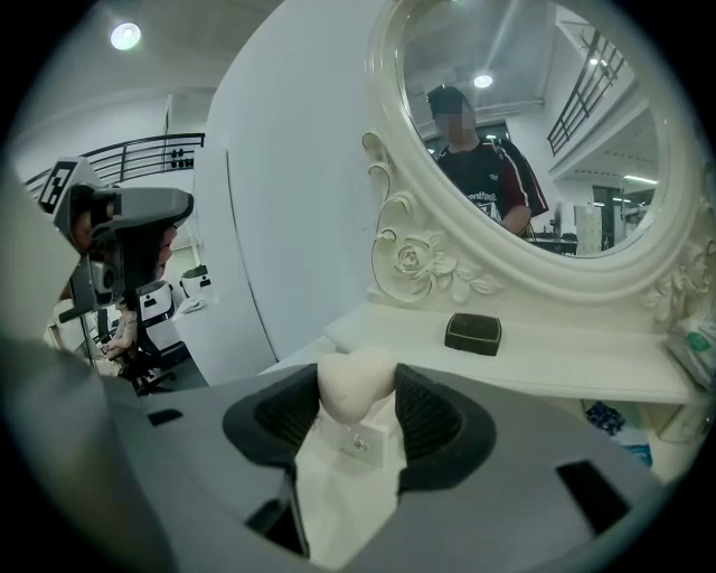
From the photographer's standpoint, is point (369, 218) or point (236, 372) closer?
point (369, 218)

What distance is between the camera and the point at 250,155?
0.646 metres

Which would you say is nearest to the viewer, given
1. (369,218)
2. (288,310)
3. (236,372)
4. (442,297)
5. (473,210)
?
(473,210)

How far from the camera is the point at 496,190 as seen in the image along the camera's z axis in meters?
0.178

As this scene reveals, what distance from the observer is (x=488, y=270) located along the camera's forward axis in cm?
19.8

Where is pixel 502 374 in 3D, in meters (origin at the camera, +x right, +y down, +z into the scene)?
(0.148, 0.091, 0.128)

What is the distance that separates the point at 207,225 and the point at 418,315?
1.393 m

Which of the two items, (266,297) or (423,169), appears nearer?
(423,169)

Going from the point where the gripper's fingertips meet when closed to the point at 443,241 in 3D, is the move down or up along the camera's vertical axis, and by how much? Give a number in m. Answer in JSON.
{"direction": "up", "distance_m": 0.117}

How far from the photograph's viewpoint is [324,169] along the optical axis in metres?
0.369

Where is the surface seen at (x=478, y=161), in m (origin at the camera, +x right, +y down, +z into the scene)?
(0.172, -0.175, 0.178)

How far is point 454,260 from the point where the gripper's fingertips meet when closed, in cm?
21.5

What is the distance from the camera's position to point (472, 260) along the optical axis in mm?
210

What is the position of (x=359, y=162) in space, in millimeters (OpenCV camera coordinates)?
(4, -251, 305)

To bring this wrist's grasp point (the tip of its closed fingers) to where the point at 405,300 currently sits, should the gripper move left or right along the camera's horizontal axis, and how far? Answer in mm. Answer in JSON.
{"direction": "right", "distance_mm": 94}

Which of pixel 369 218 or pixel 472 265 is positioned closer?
pixel 472 265

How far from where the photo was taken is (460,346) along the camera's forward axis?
177mm

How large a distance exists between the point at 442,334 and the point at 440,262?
0.349 ft

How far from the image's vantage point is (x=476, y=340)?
0.537ft

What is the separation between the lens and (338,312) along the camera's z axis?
20.35 inches

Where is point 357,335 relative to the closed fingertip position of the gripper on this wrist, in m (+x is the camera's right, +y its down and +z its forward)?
(0.007, 0.026, 0.153)

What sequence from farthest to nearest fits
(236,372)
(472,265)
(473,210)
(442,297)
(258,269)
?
1. (236,372)
2. (258,269)
3. (442,297)
4. (472,265)
5. (473,210)

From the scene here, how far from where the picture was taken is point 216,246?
38.62 inches

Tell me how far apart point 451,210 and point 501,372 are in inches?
7.93

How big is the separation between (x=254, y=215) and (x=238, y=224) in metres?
0.390

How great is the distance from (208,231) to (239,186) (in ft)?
1.318

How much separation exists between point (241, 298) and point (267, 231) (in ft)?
2.473
